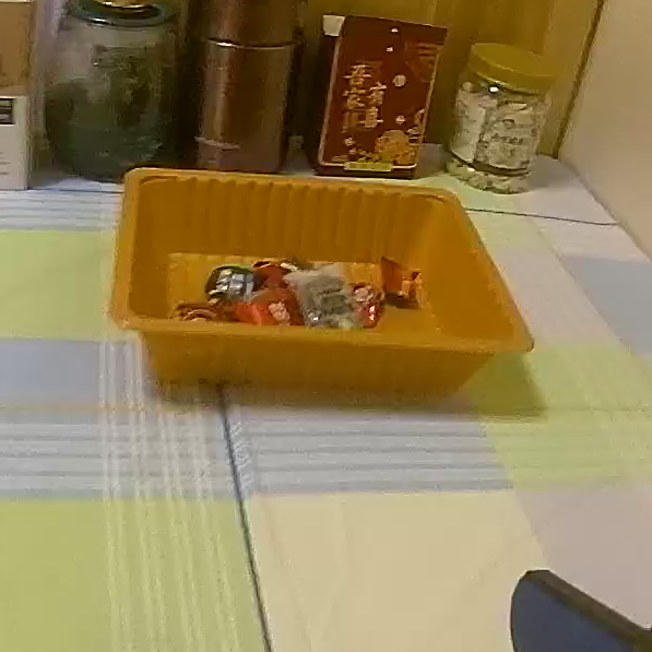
> Hey, can you tell me if the orange tray at pixel x=187, y=222 is wider than 50 centimetres? Return a boolean.
false
> To be horizontally centred in the wrist-camera photo, does the orange tray at pixel x=187, y=222 need to move right or left?
right
> Which vertical direction in the frame gets the orange tray at pixel x=187, y=222 over to the brown canister?
up
